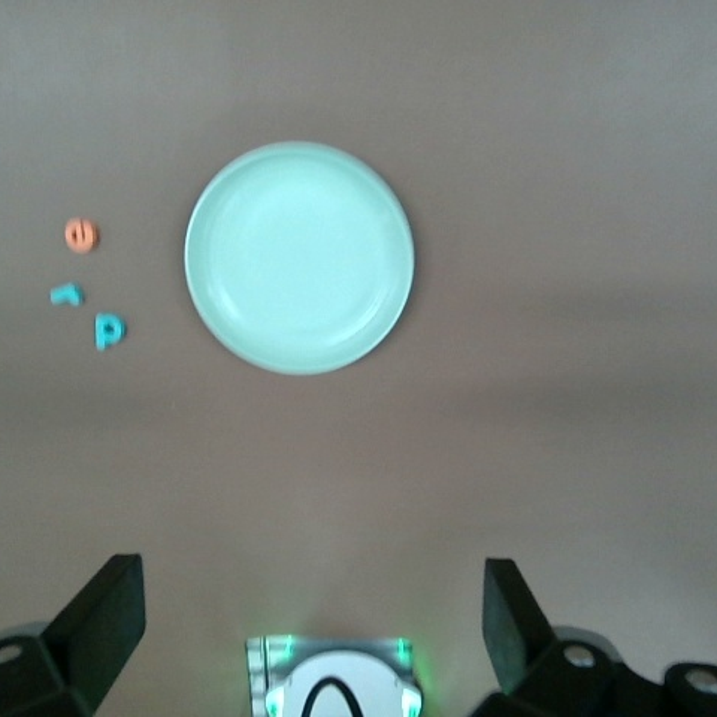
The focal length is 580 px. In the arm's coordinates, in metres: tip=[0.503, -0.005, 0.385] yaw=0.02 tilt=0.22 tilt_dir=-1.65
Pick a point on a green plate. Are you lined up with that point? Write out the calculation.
Green plate: at (299, 247)
Spot straight below the gripper: (350, 288)
Offset right in the image: about -0.046 m
Offset up in the image: about 0.038 m
Image right, in the arm's axes = (cos(yaw), sin(yaw)) = (cos(0.02), sin(0.02)) = (1.000, 0.020)
Image up, in the arm's axes = (-sin(yaw), cos(yaw)) = (-0.020, 1.000)
Move = offset right * image right + offset up * image up = -0.046 * (1.000, 0.020) + 0.038 * (-0.020, 1.000) = (-0.047, 0.037) m
Target = tip + move = (0.503, -0.005) + (-0.047, 0.037) = (0.456, 0.032) m
Length of the move = sqrt((-0.047)^2 + 0.037^2) = 0.060 m
Lined up (within 0.02 m)? 0.060 >= 0.02, so no
